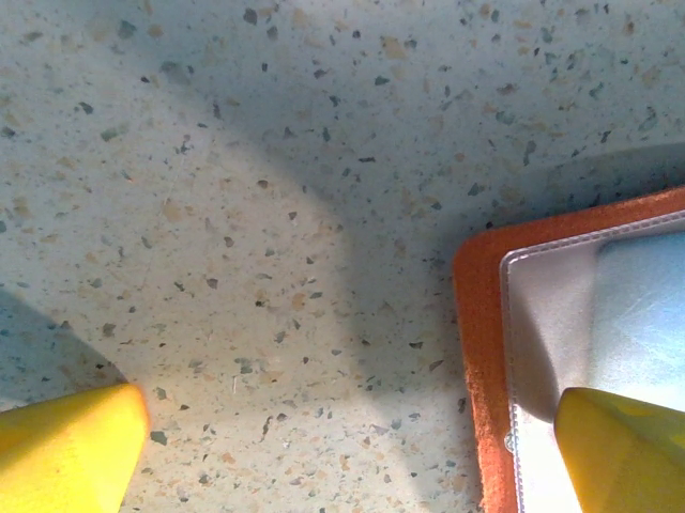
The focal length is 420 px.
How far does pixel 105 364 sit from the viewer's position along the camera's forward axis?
0.294 feet

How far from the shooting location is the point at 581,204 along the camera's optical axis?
9.2cm

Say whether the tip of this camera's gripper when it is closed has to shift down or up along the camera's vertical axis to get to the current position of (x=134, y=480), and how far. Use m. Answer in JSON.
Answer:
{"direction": "down", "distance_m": 0.020}

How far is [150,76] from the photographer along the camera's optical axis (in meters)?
0.075

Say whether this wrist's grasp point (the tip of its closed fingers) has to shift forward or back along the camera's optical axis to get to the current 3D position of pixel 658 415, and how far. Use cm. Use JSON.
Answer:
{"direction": "back", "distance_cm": 1.7}

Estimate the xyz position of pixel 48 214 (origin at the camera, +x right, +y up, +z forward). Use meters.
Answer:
(-0.057, 0.008, 0.080)

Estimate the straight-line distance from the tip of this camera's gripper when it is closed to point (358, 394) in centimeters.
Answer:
0.7

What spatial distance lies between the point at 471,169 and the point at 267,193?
0.140 ft

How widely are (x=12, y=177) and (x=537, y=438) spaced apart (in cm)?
13.0

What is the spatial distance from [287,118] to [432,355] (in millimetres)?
62

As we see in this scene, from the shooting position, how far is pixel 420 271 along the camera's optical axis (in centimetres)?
9.2

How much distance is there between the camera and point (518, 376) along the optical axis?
0.097 meters

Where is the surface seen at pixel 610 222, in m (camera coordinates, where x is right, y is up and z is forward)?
(0.056, 0.007, 0.087)

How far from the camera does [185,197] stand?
0.082 metres

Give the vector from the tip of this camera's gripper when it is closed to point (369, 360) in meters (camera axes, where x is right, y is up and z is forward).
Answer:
(0.005, 0.010, 0.004)

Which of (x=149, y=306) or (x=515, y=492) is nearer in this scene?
(x=149, y=306)

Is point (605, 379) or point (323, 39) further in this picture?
point (605, 379)

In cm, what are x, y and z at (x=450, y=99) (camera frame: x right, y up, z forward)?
(2.1, 3.1, 8.3)

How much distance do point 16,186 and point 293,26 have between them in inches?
2.36

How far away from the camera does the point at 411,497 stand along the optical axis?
0.363ft

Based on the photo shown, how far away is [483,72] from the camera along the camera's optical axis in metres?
0.082

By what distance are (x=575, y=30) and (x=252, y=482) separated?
0.124 metres

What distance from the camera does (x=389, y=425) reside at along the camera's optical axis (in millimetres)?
103

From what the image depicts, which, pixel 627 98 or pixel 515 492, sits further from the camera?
pixel 515 492
